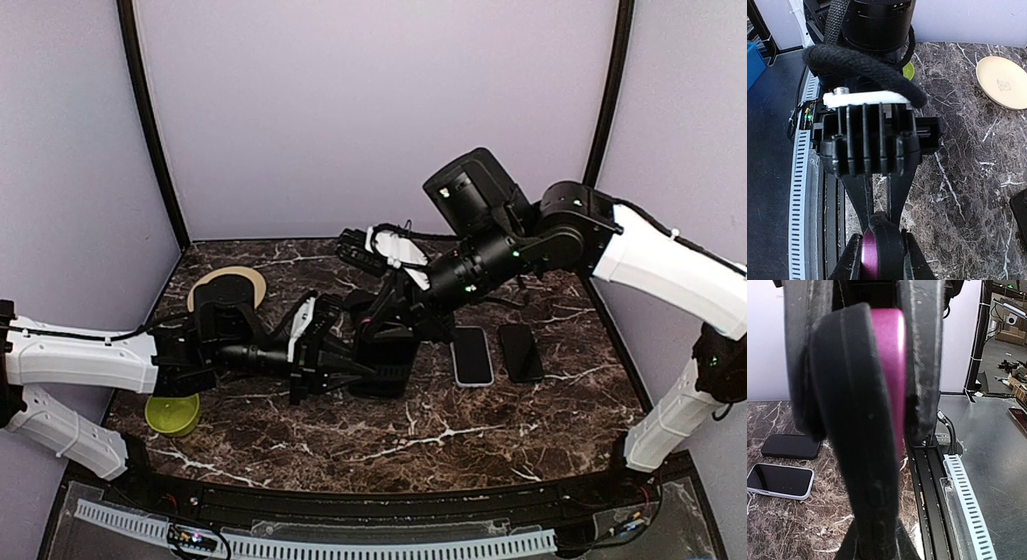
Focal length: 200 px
How much reach is still needed along the approach axis to get level with the black phone case at pixel (791, 447)? (in cm) Leave out the unit. Answer: 32.9
